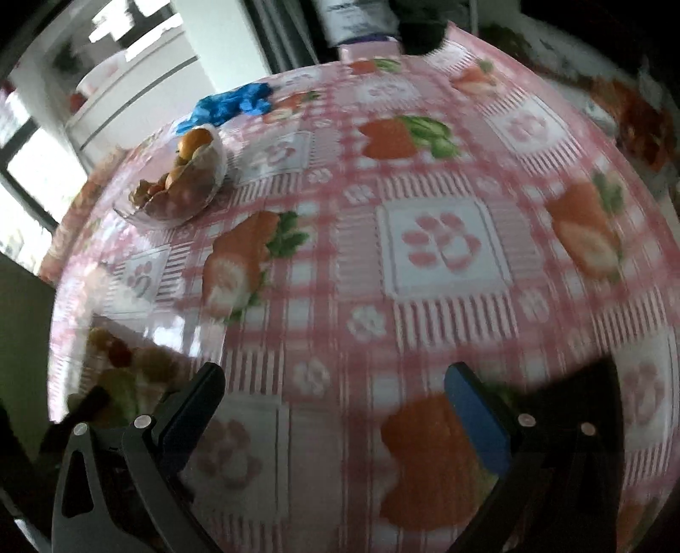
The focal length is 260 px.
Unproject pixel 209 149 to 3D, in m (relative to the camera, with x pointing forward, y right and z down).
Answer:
(0.185, -0.108, -0.123)

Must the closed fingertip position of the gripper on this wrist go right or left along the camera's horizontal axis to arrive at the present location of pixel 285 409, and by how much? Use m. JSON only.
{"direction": "left", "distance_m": 0.026}

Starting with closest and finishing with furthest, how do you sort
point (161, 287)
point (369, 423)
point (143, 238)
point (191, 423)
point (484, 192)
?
point (191, 423) → point (369, 423) → point (484, 192) → point (161, 287) → point (143, 238)

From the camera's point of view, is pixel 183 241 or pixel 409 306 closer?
pixel 409 306

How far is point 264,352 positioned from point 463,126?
25.9 centimetres

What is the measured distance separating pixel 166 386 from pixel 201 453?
2.12 inches

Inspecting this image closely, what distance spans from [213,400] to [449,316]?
0.395 ft

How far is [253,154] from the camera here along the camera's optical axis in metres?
0.238

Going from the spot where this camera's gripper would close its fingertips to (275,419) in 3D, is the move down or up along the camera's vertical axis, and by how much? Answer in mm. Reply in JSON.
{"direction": "down", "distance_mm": 31}

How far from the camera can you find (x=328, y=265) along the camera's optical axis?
157 mm

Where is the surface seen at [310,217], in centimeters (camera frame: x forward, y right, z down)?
(17.7, -1.6, -5.1)

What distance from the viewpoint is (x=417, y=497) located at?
0.091 m

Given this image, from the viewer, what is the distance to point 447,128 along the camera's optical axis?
7.70 inches

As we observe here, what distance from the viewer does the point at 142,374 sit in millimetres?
153

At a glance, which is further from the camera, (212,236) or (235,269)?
(212,236)

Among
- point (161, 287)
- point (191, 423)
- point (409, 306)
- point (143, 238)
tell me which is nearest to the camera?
point (191, 423)

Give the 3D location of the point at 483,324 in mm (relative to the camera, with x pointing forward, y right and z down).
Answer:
(121, 79, 18)

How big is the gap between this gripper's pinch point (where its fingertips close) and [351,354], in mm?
9

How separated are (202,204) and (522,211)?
0.258m

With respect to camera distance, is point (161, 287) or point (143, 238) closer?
point (161, 287)

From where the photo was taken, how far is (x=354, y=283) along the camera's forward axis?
0.484ft

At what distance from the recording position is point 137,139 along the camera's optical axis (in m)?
1.047

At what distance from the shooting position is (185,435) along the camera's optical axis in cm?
7.0

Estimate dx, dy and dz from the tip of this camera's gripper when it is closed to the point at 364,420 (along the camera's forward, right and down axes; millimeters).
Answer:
(-15, 14, 26)

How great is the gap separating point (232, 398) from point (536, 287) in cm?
18.9

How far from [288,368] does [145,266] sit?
0.182m

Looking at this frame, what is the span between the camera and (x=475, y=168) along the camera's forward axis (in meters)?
0.167
